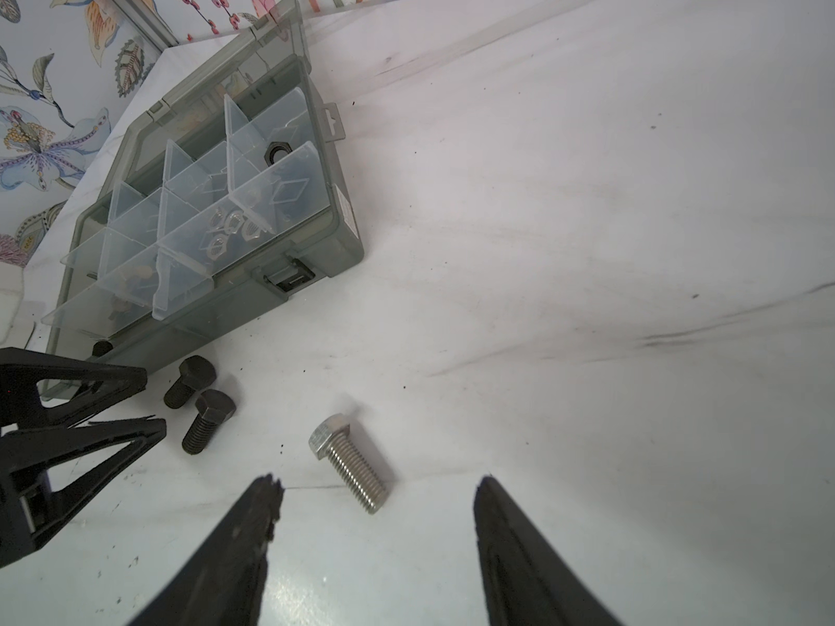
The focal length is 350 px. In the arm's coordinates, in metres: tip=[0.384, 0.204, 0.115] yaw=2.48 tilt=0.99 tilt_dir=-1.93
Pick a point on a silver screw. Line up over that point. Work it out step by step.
Silver screw: at (329, 442)
Where the gripper would land: (451, 488)
Offset right in the picture: about -0.061 m
Offset up in the picture: about 0.022 m
Picture right, in the arm's axes = (cos(yaw), sin(yaw)) = (cos(2.48), sin(2.48)) = (-0.789, 0.614)
Picture up, in the arm's axes = (-sin(yaw), cos(yaw)) = (-0.614, -0.789)
Move = offset right * picture right + offset up * picture up = -0.061 * (-0.789, 0.614) + 0.022 * (-0.614, -0.789) = (0.035, -0.055) m
Target = tip + move = (0.384, 0.204) + (0.035, -0.055) = (0.419, 0.149) m
Length of the move = sqrt(0.035^2 + (-0.055)^2) = 0.065 m
Lined up before moving (within 0.02 m)? 0.065 >= 0.02, so no
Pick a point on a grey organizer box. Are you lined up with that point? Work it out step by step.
Grey organizer box: at (218, 223)
Where the gripper would land: (451, 488)
Offset right in the picture: about -0.151 m
Offset up in the picture: about 0.171 m
Picture right, in the arm's axes = (cos(yaw), sin(yaw)) = (cos(2.48), sin(2.48)) = (-0.789, 0.614)
Picture up, in the arm's axes = (-sin(yaw), cos(yaw)) = (-0.614, -0.789)
Move = offset right * picture right + offset up * picture up = -0.151 * (-0.789, 0.614) + 0.171 * (-0.614, -0.789) = (0.014, -0.228) m
Target = tip + move = (0.384, 0.204) + (0.014, -0.228) = (0.398, -0.024) m
Length of the move = sqrt(0.014^2 + (-0.228)^2) = 0.228 m
Lined up (within 0.02 m)? 0.228 >= 0.02, so no
